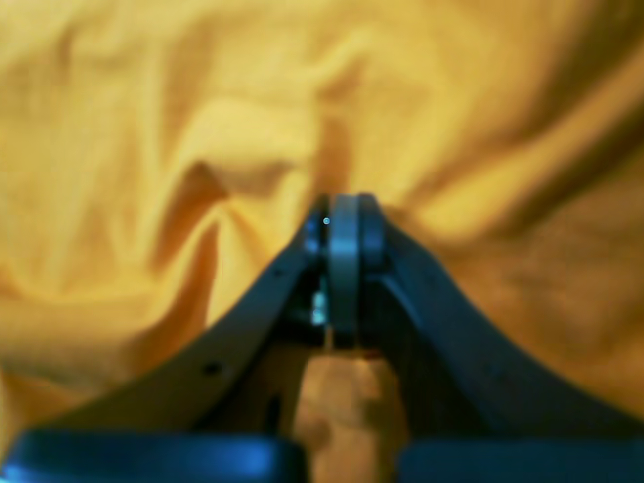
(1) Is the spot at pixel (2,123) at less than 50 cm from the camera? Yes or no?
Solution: Yes.
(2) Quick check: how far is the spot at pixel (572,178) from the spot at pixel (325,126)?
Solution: Straight-line distance, the spot at pixel (572,178) to the spot at pixel (325,126): 8.2 cm.
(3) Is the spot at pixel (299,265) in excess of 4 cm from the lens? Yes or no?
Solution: Yes.
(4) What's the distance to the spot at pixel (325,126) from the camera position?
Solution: Looking through the camera, the spot at pixel (325,126) is about 13.5 cm away.
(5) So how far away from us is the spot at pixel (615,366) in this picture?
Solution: The distance from the camera to the spot at pixel (615,366) is 10.0 cm.
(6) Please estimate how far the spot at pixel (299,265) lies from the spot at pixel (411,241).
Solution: The spot at pixel (411,241) lies at a distance from the spot at pixel (299,265) of about 3.0 cm.
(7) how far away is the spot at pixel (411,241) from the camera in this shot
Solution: From the viewpoint of this photo, the spot at pixel (411,241) is 9.4 cm away.
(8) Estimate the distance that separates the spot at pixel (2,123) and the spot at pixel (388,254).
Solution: A straight line from the spot at pixel (2,123) to the spot at pixel (388,254) would be 24.2 cm long.
